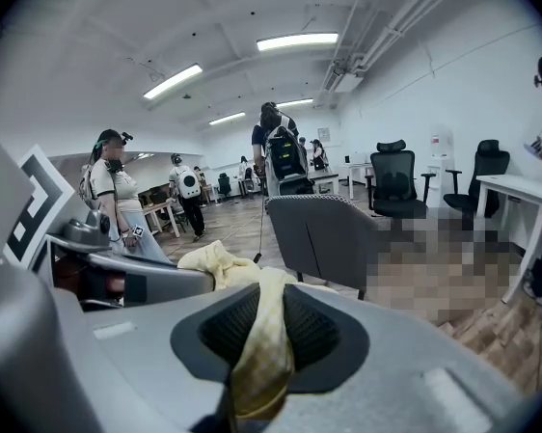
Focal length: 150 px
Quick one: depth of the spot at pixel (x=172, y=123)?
12.2 ft
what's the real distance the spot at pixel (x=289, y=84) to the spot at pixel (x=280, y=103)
2.1 ft
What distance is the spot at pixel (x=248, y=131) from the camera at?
15.7 ft
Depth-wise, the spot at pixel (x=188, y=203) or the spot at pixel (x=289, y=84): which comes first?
the spot at pixel (x=188, y=203)
